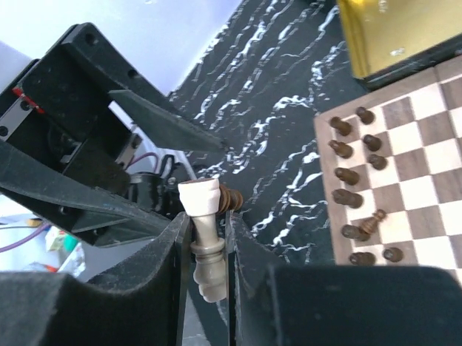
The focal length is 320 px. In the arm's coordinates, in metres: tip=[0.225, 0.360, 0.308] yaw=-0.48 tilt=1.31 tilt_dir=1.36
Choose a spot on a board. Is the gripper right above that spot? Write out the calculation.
Board: pixel (454, 188)
Spot straight below the gripper: (387, 254)
Offset right in the picture ~ 0.068 m
Offset up in the picture ~ 0.058 m
Picture right, in the arm's axes = (cos(yaw), sin(yaw)) = (cos(-0.48), sin(-0.48)) = (0.887, -0.462)
Picture up, in the arm's axes = (-sin(yaw), cos(yaw)) = (0.462, 0.887)
Move = offset right * picture right + offset up * picture up = 0.068 * (0.887, -0.462) + 0.058 * (0.462, 0.887) = (0.087, 0.020) m
Goal = tip + move = (0.225, 0.360) + (0.087, 0.020) = (0.312, 0.380) m
Distance to move = sqrt(0.087**2 + 0.020**2) = 0.089 m
Lined up (within 0.02 m)? 0.089 >= 0.02, so no
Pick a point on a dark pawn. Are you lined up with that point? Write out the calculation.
Dark pawn: pixel (345, 197)
Spot straight below the gripper: (387, 254)
Offset right in the picture ~ -0.022 m
Offset up in the picture ~ 0.058 m
Picture right, in the arm's axes = (cos(yaw), sin(yaw)) = (cos(-0.48), sin(-0.48)) = (0.887, -0.462)
Picture up, in the arm's axes = (-sin(yaw), cos(yaw)) = (0.462, 0.887)
Move = offset right * picture right + offset up * picture up = -0.022 * (0.887, -0.462) + 0.058 * (0.462, 0.887) = (0.007, 0.062) m
Goal = tip + move = (0.225, 0.360) + (0.007, 0.062) = (0.232, 0.422) m
Distance to move = sqrt(0.007**2 + 0.062**2) = 0.062 m
Lined up (within 0.02 m)? 0.062 >= 0.02, so no
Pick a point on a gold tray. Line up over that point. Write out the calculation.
Gold tray: pixel (391, 27)
Spot straight below the gripper: (387, 254)
Offset right in the picture ~ 0.044 m
Offset up in the picture ~ 0.278 m
Picture right, in the arm's axes = (cos(yaw), sin(yaw)) = (cos(-0.48), sin(-0.48)) = (0.887, -0.462)
Picture up, in the arm's axes = (-sin(yaw), cos(yaw)) = (0.462, 0.887)
Move = offset right * picture right + offset up * picture up = 0.044 * (0.887, -0.462) + 0.278 * (0.462, 0.887) = (0.167, 0.226) m
Goal = tip + move = (0.225, 0.360) + (0.167, 0.226) = (0.392, 0.586) m
Distance to move = sqrt(0.167**2 + 0.226**2) = 0.281 m
Lined up before moving (within 0.02 m)? 0.281 >= 0.02, so no
